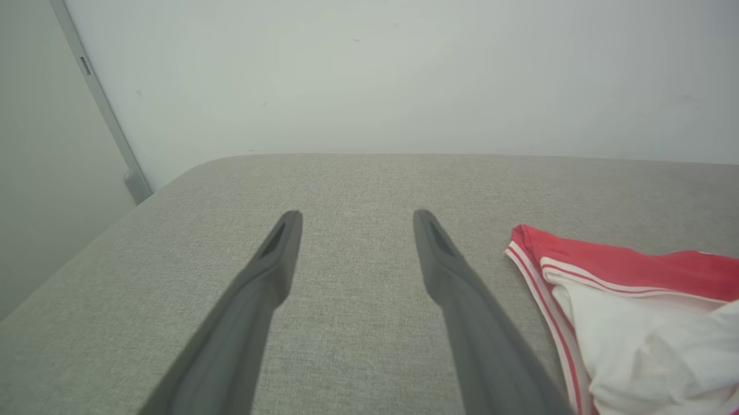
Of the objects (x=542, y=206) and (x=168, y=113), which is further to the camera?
(x=168, y=113)

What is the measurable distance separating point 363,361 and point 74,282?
297mm

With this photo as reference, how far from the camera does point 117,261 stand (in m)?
0.278

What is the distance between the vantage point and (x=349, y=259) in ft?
0.843

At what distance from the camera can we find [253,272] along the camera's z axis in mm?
78

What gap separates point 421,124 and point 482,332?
581mm

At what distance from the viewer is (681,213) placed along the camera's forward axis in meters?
0.293

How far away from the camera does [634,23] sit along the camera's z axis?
468mm

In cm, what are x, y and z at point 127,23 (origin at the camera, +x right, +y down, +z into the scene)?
(-50.7, -36.3, 55.8)

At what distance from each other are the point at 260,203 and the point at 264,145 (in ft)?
1.258

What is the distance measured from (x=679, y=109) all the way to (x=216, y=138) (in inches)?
39.51

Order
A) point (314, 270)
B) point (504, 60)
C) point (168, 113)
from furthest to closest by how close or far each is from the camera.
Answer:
1. point (168, 113)
2. point (504, 60)
3. point (314, 270)

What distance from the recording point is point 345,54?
548 millimetres

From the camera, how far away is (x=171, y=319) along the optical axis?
216 mm

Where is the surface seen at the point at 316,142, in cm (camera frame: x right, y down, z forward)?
(-12.5, -13.0, 65.7)

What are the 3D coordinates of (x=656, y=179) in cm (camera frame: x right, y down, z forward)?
(37.7, -2.4, 35.9)

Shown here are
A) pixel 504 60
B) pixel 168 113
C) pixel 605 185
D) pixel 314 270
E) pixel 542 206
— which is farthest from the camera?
pixel 168 113

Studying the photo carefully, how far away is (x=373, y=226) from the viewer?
0.295 meters

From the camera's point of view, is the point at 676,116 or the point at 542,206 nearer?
the point at 542,206

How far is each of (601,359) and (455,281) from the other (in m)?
0.152

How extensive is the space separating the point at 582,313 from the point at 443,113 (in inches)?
18.92

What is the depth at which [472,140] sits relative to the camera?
0.613 metres

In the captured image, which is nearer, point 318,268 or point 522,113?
point 318,268
